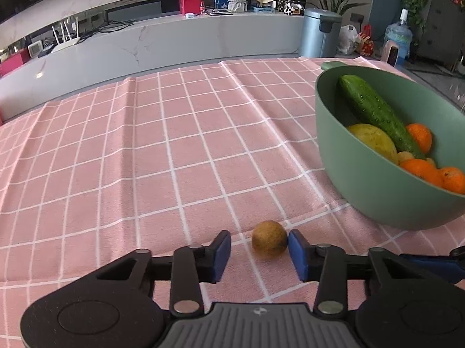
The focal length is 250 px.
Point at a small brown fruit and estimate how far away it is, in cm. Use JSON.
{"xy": [269, 243], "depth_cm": 15.9}
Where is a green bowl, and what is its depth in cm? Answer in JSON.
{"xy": [374, 184], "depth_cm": 15.0}
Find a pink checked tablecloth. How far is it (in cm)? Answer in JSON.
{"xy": [127, 155], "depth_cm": 22.9}
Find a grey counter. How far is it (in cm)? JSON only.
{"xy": [160, 40], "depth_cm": 123.2}
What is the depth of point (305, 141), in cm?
26.4
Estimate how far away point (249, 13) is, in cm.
135.5
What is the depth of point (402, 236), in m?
0.185
